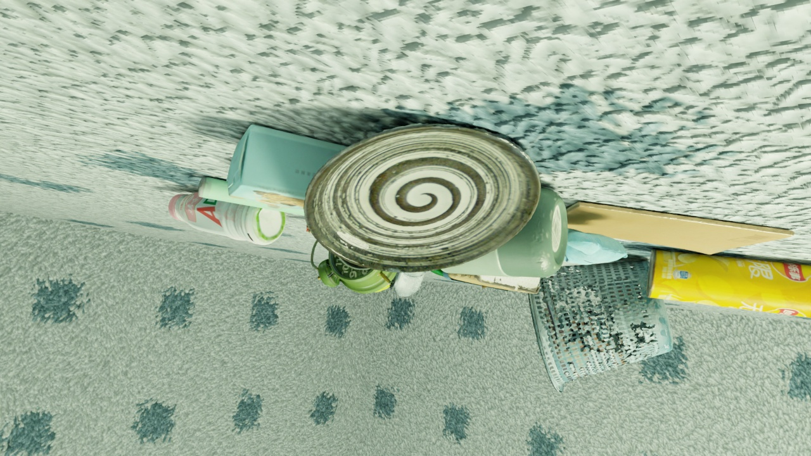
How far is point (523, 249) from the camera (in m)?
0.51
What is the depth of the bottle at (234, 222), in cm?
82.6
